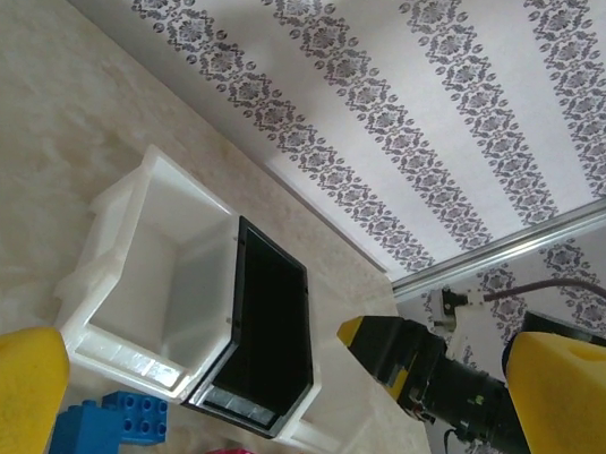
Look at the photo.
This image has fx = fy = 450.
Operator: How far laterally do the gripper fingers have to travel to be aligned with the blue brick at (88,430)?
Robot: Left 128 millimeters
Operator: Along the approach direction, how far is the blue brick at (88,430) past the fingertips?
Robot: 119 millimeters
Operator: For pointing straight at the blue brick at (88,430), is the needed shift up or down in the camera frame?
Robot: Down
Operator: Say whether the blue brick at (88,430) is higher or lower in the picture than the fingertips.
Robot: Lower
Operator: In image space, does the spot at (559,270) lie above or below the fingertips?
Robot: Above
